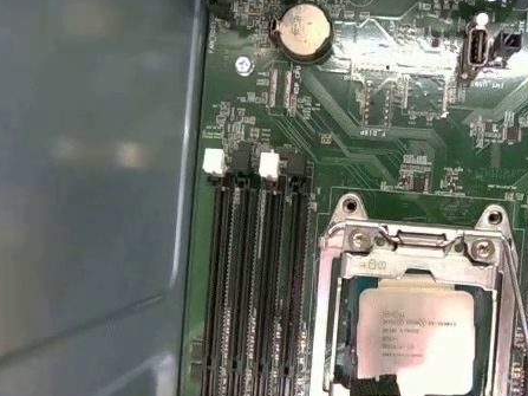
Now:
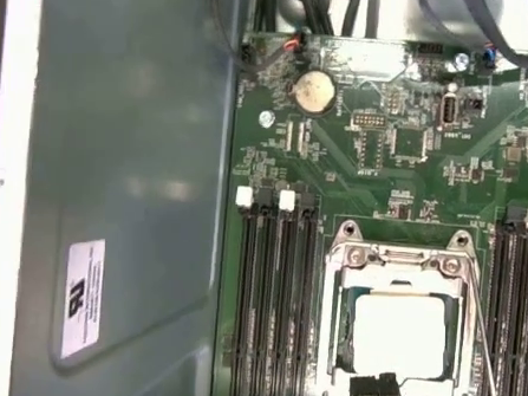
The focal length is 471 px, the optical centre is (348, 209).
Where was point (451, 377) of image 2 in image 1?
[483, 394]
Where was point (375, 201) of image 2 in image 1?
[382, 169]
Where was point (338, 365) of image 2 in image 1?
[337, 379]
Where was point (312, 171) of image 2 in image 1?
[303, 133]
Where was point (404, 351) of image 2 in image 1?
[422, 360]
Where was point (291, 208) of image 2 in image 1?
[274, 176]
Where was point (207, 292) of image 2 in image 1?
[169, 286]
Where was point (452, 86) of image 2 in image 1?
[482, 18]
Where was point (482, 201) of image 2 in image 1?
[520, 167]
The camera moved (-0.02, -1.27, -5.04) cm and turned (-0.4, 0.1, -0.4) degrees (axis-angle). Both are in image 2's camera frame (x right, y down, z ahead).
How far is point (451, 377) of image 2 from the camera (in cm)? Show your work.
In image 1: (483, 394)
Lens distortion: small
Corrected for the turn = (483, 394) rotated by (0.4, -0.1, 0.4) degrees = (480, 391)
Disparity in x = 480 − 451 = 29 px
Pixels from centre = 480 − 348 = 132 px
Depth = (focal length × move right − pixels from centre × move ahead) / disparity = (471 × (-0.02) − 132 × (-5.04)) / 29 = (-9.42 − (-665.28)) / 29 = 655.86 / 29 = 22.6 cm
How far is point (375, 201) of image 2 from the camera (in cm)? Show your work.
In image 1: (382, 169)
Lens distortion: small
Corrected for the turn = (382, 169) rotated by (0.4, -0.1, 0.4) degrees = (381, 166)
Disparity in y = 166 − 201 = -35 px
Pixels from centre = 166 − 209 = -43 px
Depth = (focal length × move down − pixels from centre × move ahead) / disparity = (471 × (-1.27) − (-43) × (-5.04)) / (-35) = (-598.17 − 216.72) / (-35) = -814.89 / (-35) = 23.3 cm
